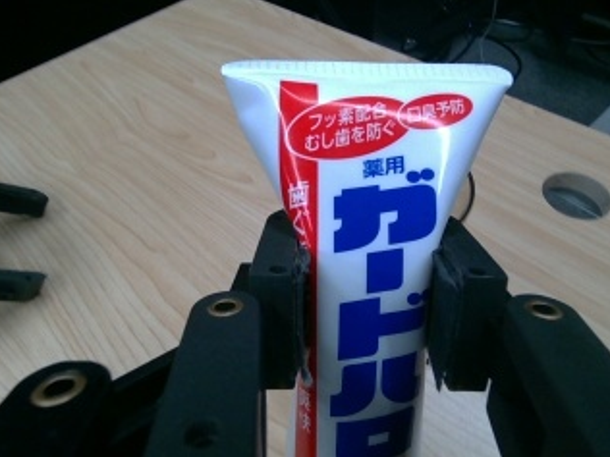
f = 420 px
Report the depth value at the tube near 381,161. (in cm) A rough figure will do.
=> Approximately 8 centimeters
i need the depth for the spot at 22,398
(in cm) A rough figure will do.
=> Approximately 6 centimeters
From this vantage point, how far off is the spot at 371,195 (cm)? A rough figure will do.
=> Approximately 8 centimeters
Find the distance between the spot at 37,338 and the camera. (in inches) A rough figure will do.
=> Approximately 11 inches
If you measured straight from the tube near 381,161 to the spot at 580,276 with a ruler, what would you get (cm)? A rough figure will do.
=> Approximately 25 centimeters
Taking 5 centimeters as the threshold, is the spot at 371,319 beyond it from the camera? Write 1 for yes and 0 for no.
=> 1
